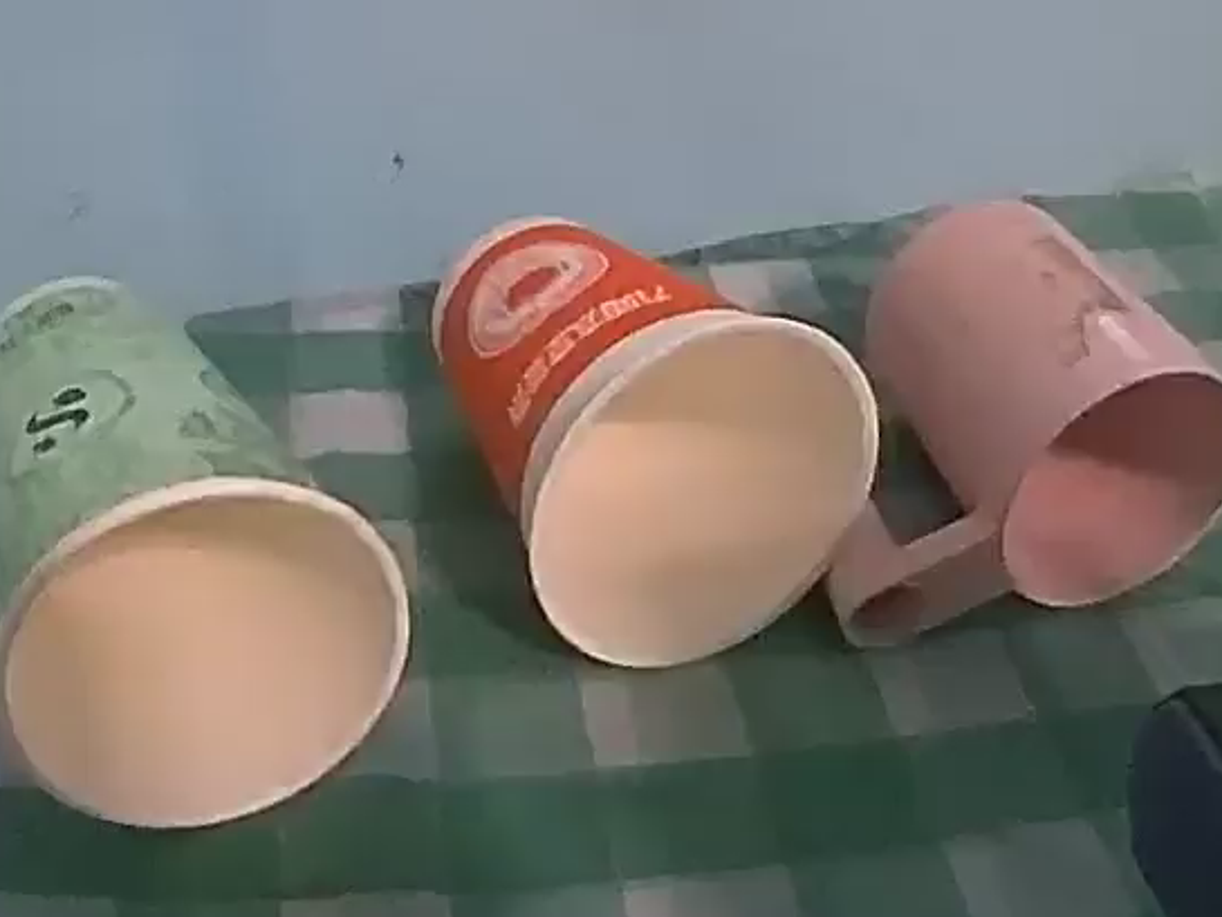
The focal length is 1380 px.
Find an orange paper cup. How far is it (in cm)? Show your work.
Pixel: (678, 454)
Edge pixels: (595, 229), (759, 627)
Size in pixels = √((759 − 595)² + (627 − 229)²) = 430 px
Actual size ≈ 10.9 cm
Distance = focal length × actual size ÷ size in pixels = 1380 × 10.9 ÷ 430 = 35.0 cm
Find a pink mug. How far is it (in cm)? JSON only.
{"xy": [1115, 474], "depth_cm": 35.4}
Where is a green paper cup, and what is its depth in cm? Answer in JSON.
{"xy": [205, 624], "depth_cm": 30.8}
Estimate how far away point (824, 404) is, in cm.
32.2
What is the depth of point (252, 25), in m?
0.401
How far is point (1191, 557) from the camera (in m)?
0.351
